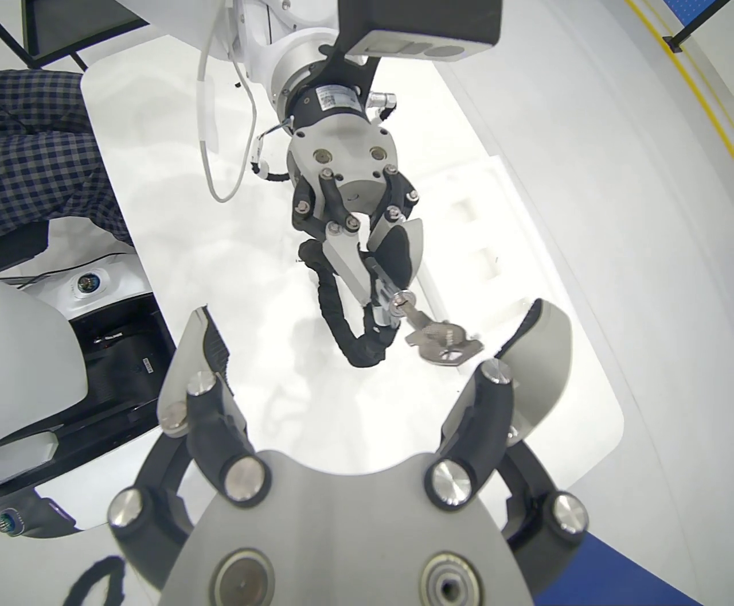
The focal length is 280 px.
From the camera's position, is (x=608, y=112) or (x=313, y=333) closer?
(x=313, y=333)

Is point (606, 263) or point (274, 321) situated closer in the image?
point (274, 321)

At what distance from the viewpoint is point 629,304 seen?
48.65 inches

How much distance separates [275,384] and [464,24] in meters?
0.41

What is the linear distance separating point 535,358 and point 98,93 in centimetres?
68.1

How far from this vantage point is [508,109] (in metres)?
1.31

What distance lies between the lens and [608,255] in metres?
1.26

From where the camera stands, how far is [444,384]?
0.42m

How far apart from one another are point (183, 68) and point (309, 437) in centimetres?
63.5

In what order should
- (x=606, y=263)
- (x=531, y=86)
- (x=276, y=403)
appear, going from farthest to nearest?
1. (x=531, y=86)
2. (x=606, y=263)
3. (x=276, y=403)

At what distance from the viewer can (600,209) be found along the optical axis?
130.3 centimetres

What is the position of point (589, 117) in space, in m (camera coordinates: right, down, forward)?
(1.257, -0.957, 1.390)

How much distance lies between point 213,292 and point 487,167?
0.47 meters

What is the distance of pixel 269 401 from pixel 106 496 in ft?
1.78

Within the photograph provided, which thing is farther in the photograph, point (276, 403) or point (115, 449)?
point (115, 449)

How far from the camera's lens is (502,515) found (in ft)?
1.32

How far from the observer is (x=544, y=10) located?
4.894 ft

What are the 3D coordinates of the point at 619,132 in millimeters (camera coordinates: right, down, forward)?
(1462, -898, 1407)

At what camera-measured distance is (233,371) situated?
1.267 feet

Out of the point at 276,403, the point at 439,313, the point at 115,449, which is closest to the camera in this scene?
the point at 276,403

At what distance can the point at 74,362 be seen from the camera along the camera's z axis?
1.102ft

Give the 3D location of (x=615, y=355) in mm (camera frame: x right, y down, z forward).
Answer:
(1174, 292, 1186)

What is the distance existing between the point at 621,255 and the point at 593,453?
1.31 meters
